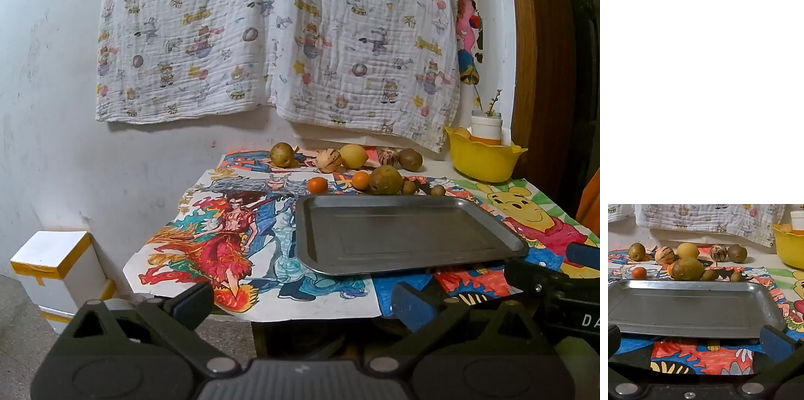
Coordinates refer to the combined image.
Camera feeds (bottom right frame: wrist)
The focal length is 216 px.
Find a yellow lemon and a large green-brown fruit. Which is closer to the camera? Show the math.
Yellow lemon: at (687, 250), depth ≈ 59.3 cm
Large green-brown fruit: at (688, 268), depth ≈ 43.7 cm
Depths: 43.7 < 59.3
Closer to the camera: large green-brown fruit
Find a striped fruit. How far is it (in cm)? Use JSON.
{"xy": [664, 255], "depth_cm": 56.3}
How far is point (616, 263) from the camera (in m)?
0.596
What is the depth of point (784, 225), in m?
0.565
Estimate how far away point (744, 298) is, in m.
0.381
